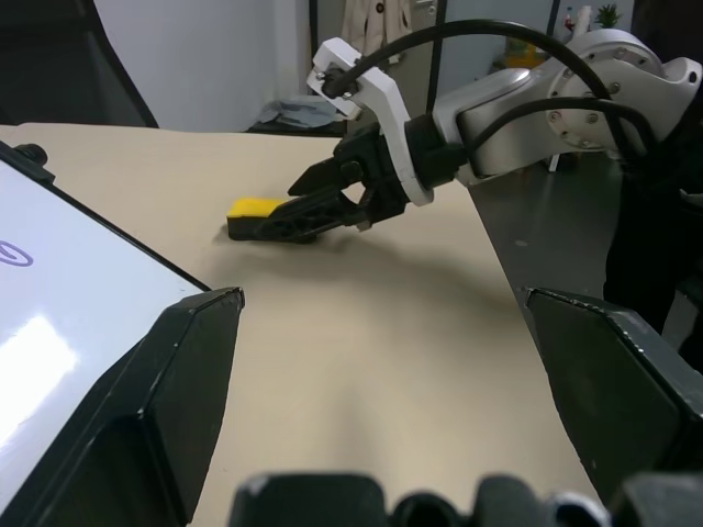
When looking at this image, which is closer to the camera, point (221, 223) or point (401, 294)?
point (401, 294)

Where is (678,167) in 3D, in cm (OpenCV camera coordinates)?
(17.5, -5.5, 22.5)

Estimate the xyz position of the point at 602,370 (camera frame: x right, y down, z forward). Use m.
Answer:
(0.043, 0.017, 0.072)

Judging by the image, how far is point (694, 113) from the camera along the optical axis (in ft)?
0.69

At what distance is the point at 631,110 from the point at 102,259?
27.5 cm

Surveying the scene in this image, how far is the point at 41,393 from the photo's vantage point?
150 millimetres

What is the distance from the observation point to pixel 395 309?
26.8 cm

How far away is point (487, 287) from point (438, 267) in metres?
0.04

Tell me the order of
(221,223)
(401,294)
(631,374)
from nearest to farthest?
(631,374), (401,294), (221,223)

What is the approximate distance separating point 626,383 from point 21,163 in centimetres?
26.1

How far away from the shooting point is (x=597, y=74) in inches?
8.36

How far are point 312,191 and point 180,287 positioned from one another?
0.12m

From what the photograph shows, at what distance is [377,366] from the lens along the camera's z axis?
229 millimetres

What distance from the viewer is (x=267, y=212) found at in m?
0.33

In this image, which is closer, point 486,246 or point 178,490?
point 178,490

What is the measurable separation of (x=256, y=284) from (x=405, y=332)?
0.340 ft

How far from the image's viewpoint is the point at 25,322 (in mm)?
163

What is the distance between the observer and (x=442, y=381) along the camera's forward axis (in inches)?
8.67

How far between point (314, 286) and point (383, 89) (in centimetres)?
12.8

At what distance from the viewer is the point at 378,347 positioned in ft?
0.79

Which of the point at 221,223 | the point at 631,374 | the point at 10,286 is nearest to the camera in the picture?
the point at 631,374

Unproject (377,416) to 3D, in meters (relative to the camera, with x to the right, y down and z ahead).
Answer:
(0.013, 0.069, 0.201)
